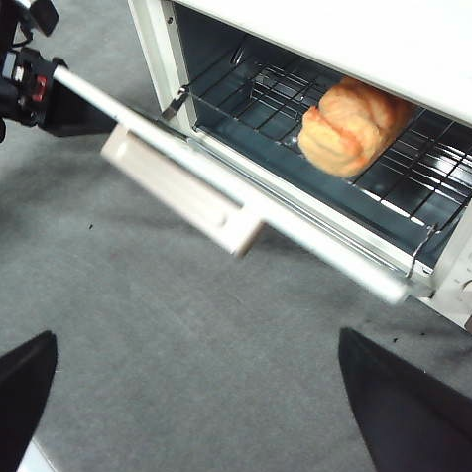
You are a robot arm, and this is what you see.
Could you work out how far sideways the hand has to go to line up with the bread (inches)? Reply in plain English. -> Measured sideways from the fingers, the position of the bread is 4.3in right.
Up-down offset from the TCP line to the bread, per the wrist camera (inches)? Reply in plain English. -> From the hand camera's perspective, the bread is offset from the gripper centerline by 1.4in up.
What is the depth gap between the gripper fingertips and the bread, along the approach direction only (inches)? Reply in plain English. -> Looking down the gripper's axis, the fingertips are behind the bread by 8.3in.
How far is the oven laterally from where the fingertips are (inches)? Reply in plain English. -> The left-right offset of the oven with respect to the end effector is 7.5in right.
